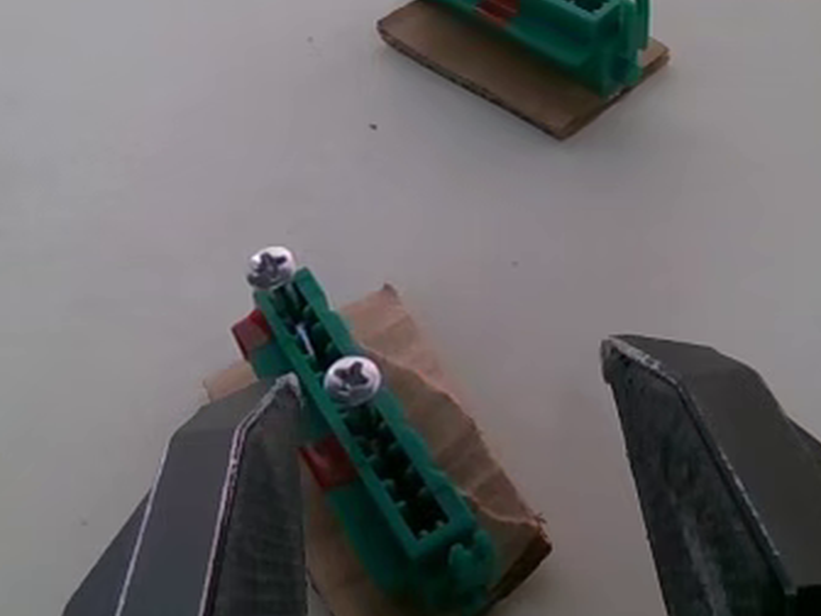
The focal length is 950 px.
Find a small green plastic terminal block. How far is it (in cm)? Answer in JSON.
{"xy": [414, 531], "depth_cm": 10.3}
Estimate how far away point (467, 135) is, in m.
0.170
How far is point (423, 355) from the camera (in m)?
0.130
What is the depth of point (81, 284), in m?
0.157
